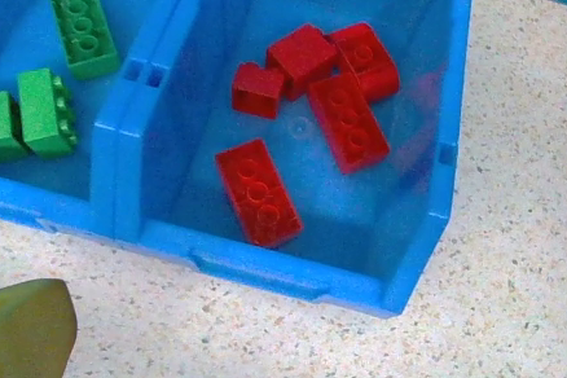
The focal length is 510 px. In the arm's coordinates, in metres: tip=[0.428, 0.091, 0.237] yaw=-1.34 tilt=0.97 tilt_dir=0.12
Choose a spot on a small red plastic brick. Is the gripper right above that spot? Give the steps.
Small red plastic brick: at (269, 220)
Going straight down, the gripper lands at: (264, 366)
Error right in the image: about -0.001 m
Error up in the image: about 0.077 m
Image right, in the arm's axes = (cos(yaw), sin(yaw)) = (cos(-1.34), sin(-1.34)) = (0.229, -0.973)
Image up, in the arm's axes = (-sin(yaw), cos(yaw)) = (0.973, 0.229)
Move = error right * image right + error up * image up = -0.001 * (0.229, -0.973) + 0.077 * (0.973, 0.229) = (0.075, 0.019) m
Target = tip + move = (0.428, 0.091) + (0.075, 0.019) = (0.503, 0.110) m
Distance to move = sqrt(0.075^2 + 0.019^2) = 0.077 m
Lined up (within 0.02 m)? 0.077 >= 0.02, so no
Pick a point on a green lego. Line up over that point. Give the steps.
Green lego: at (91, 53)
Going straight down, the gripper lands at: (264, 366)
Error right in the image: about -0.125 m
Error up in the image: about 0.185 m
Image right, in the arm's axes = (cos(yaw), sin(yaw)) = (cos(-1.34), sin(-1.34)) = (0.229, -0.973)
Image up, in the arm's axes = (-sin(yaw), cos(yaw)) = (0.973, 0.229)
Move = error right * image right + error up * image up = -0.125 * (0.229, -0.973) + 0.185 * (0.973, 0.229) = (0.151, 0.164) m
Target = tip + move = (0.428, 0.091) + (0.151, 0.164) = (0.579, 0.255) m
Distance to move = sqrt(0.151^2 + 0.164^2) = 0.223 m
Lined up already (within 0.02 m)? 0.223 >= 0.02, so no
